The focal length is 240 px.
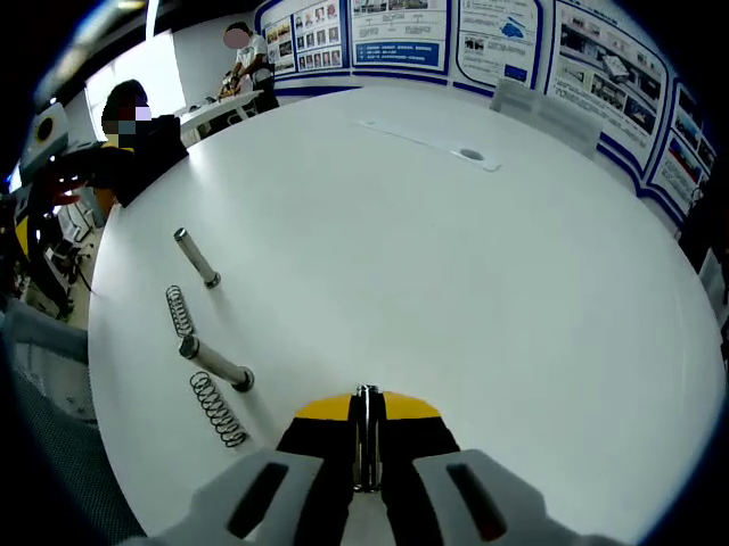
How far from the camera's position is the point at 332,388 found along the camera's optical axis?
129 mm

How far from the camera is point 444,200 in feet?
0.777

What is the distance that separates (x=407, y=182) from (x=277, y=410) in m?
0.255

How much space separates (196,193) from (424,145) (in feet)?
1.213

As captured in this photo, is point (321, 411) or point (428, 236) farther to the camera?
point (428, 236)

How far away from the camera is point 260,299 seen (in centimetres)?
16.7

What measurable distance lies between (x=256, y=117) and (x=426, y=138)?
22.15 inches

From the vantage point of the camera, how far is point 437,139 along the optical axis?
0.357 m

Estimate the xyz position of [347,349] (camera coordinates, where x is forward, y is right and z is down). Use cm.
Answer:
(14.4, -1.3, 4.2)

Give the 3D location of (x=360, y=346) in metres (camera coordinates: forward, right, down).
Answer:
(0.145, -0.005, 0.040)

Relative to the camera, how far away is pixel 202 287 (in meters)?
0.175

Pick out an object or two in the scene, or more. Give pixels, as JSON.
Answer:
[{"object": "thin metal pin", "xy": [365, 437]}]

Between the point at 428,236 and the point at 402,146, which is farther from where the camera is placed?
the point at 402,146

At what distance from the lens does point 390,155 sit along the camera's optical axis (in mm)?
307

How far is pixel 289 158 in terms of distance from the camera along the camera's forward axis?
1.037 ft

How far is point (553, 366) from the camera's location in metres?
0.126

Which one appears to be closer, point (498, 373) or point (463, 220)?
point (498, 373)

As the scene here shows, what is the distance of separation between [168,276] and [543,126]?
3.444ft
